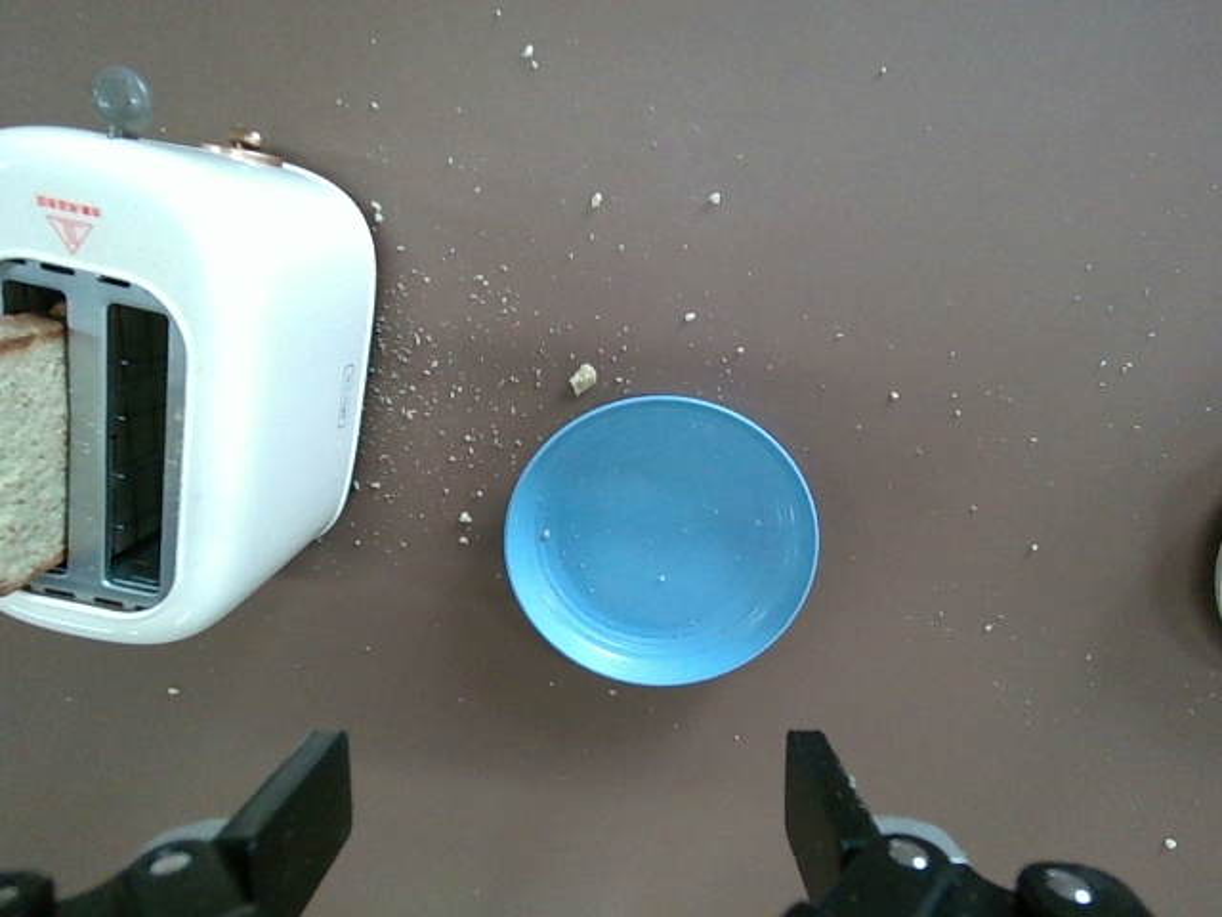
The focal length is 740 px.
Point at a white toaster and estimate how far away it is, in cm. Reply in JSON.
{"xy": [210, 268], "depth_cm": 28.7}
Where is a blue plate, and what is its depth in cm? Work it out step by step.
Position in the image: (663, 524)
Edges: (506, 540), (818, 540)
Size in the image = 818 − 506 = 312 px
True size ≈ 19.5 cm
Depth = focal length × true size / size in the image = 740 × 19.5 / 312 = 46.2 cm
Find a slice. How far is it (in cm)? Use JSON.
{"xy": [31, 339], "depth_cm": 28.4}
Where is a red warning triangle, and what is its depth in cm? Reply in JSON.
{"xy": [73, 230], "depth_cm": 28.1}
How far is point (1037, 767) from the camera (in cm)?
53.7
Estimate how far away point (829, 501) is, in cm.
47.8
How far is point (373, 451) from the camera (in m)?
0.475
